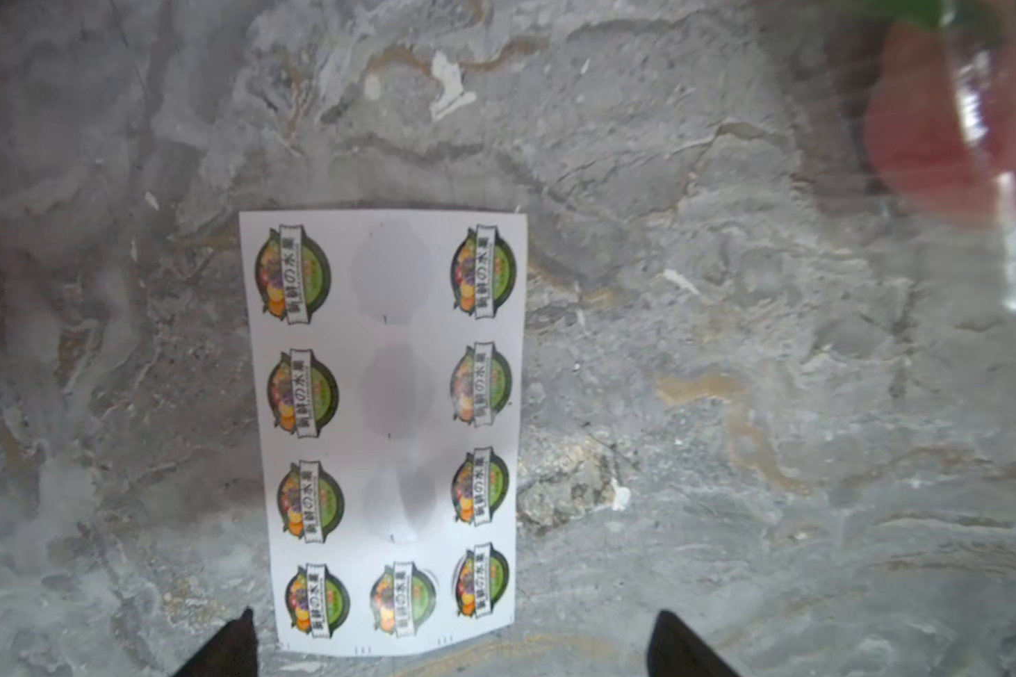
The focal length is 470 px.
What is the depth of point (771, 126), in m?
0.131
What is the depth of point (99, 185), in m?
0.108
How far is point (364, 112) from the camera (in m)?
0.114
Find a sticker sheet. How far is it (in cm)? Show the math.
Position in the image: (381, 295)
Endpoints: (383, 210), (383, 655)
Span in pixels = 655 - 210 = 445 px
Physical span ≈ 12.4 cm
Depth = focal length × physical span / span in pixels = 470 × 12.4 / 445 = 13.1 cm
